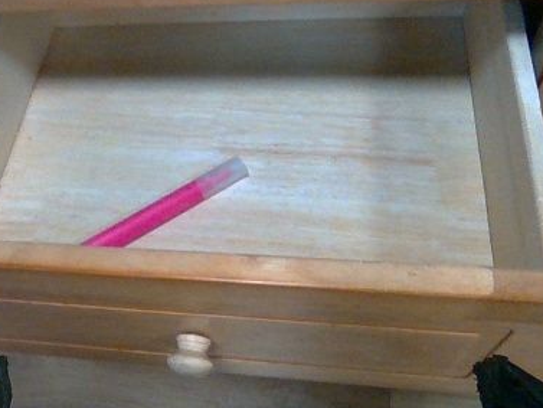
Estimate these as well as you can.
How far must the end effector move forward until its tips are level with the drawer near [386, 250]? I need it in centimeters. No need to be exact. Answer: 22cm or so.
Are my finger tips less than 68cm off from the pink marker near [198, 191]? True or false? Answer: True
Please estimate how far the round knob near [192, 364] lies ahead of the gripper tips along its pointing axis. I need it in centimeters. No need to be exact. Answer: The round knob near [192, 364] is 14cm ahead.
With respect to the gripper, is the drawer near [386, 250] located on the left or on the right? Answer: My answer: right.
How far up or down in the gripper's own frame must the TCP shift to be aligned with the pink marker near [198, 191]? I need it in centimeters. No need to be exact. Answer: It's 9cm down in the gripper's frame.
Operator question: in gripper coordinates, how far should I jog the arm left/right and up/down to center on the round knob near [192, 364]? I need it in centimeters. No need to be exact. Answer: It's 1cm left and 13cm down in the gripper's frame.
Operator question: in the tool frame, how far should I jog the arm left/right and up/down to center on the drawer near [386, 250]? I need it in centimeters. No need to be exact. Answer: The sideways and vertical offset from the gripper's axis to the drawer near [386, 250] is 11cm right and 11cm down.
